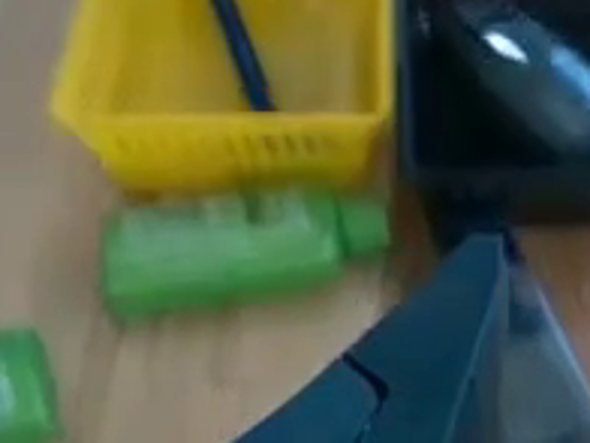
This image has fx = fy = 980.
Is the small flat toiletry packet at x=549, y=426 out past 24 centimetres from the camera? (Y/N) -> Y
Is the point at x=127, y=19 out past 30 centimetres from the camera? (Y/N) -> Y
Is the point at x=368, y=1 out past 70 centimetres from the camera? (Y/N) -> N
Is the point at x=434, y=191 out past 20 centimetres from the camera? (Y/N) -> Y
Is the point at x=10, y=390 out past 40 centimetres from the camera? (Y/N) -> N
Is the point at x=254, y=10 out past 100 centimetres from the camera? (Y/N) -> N
